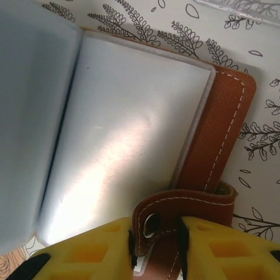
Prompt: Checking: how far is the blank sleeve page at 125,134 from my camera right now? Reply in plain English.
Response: The blank sleeve page at 125,134 is at a depth of 8.4cm.

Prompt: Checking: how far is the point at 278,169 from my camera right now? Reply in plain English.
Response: The point at 278,169 is at a depth of 8.1cm.

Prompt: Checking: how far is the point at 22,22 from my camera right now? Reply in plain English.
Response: The point at 22,22 is at a depth of 6.9cm.

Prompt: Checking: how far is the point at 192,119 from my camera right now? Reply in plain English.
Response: The point at 192,119 is at a depth of 8.0cm.

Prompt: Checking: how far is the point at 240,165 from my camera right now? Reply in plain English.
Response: The point at 240,165 is at a depth of 8.6cm.

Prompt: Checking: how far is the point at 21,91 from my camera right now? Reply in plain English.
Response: The point at 21,91 is at a depth of 7.7cm.

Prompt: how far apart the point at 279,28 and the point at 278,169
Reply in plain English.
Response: The distance separating the point at 279,28 and the point at 278,169 is roughly 5.1cm.

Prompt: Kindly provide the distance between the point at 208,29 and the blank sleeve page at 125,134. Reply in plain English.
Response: The Euclidean distance from the point at 208,29 to the blank sleeve page at 125,134 measures 5.1cm.

